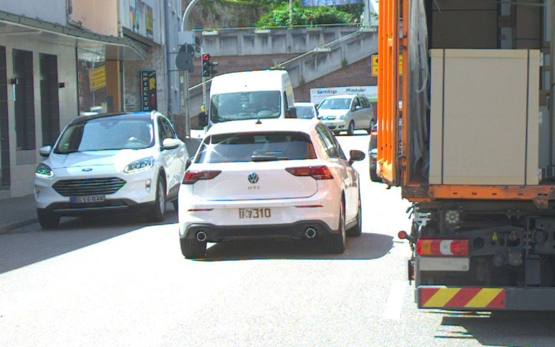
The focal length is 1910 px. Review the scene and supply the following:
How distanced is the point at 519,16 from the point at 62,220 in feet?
40.8

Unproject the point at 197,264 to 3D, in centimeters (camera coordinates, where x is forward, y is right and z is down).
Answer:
(1951, -82, 93)

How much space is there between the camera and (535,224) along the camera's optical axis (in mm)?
13511

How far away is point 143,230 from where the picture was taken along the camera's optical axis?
2628 centimetres

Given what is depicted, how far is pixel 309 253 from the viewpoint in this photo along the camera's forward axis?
20.4 meters

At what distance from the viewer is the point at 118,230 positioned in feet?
86.7

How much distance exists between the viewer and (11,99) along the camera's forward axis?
35326 millimetres

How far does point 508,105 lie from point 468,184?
59cm

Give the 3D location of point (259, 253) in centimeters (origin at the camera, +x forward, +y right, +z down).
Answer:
(2061, -20, 86)

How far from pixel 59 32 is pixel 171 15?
87.8 ft

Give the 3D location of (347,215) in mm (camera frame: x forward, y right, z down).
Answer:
(19430, 713, 421)

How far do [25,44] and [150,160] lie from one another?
8519 mm

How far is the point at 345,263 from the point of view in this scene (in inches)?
755

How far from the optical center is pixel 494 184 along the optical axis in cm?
1279

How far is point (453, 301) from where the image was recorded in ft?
42.8

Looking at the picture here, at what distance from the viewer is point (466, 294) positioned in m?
13.0
